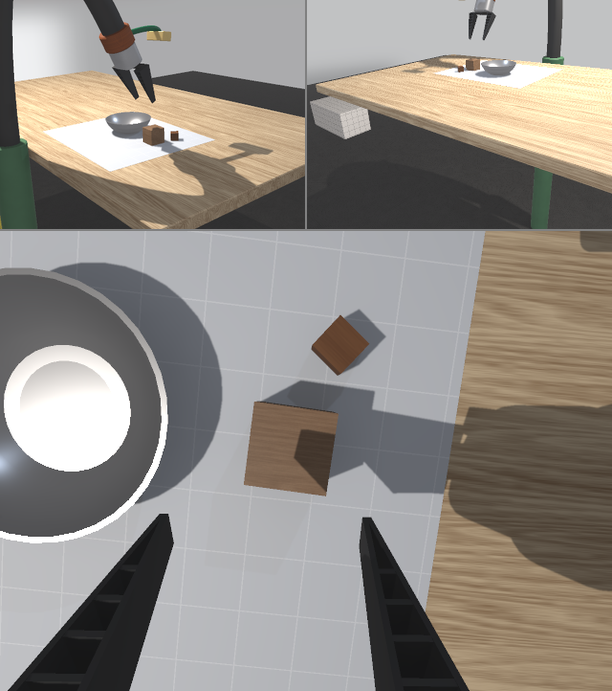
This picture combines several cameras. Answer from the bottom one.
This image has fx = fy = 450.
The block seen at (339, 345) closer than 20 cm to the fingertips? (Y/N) Y
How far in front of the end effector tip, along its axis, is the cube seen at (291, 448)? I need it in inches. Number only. 3.0
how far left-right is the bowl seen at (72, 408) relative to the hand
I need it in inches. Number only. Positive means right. -4.6
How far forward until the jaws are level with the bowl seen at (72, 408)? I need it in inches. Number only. 4.5
